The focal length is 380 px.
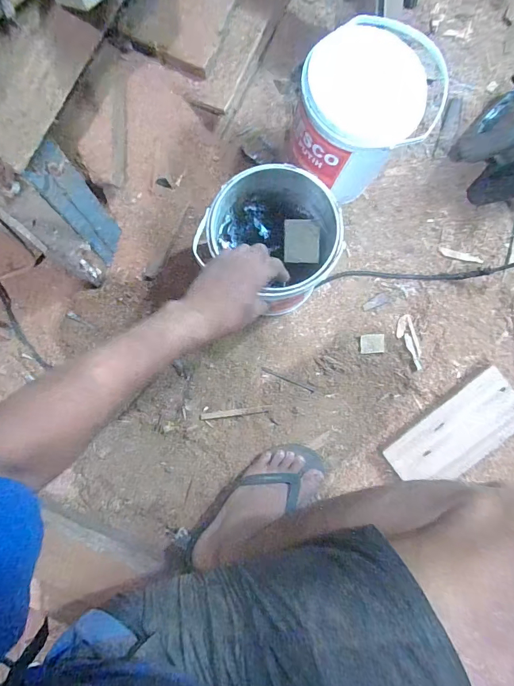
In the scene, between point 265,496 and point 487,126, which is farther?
point 487,126

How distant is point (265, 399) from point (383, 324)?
0.26m

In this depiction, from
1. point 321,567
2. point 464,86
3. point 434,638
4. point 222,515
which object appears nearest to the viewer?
point 434,638

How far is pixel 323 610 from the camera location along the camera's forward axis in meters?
0.29

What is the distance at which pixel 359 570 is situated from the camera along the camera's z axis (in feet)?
0.96

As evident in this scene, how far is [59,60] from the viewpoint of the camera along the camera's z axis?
1.221 feet

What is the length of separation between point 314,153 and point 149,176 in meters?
0.27

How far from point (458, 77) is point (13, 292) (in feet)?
3.21

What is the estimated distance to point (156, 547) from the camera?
0.65 metres

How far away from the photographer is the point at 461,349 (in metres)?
0.69

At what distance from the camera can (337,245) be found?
20.09 inches

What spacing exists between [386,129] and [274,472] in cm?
56.4

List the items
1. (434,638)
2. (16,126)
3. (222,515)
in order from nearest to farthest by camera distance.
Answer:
(434,638) → (16,126) → (222,515)

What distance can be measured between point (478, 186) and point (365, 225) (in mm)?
223

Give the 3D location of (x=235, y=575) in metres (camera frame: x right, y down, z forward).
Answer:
(-0.022, 0.232, 0.375)

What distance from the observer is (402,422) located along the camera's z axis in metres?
0.67

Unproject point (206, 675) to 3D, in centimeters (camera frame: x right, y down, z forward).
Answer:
(-4.4, 28.5, 32.1)

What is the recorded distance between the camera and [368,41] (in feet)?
1.84

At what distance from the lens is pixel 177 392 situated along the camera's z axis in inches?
26.60

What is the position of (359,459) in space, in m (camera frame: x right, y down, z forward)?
(0.185, 0.210, 0.677)

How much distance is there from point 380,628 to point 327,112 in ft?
1.93

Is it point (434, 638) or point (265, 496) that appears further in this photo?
point (265, 496)

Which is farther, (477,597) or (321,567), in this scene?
(321,567)
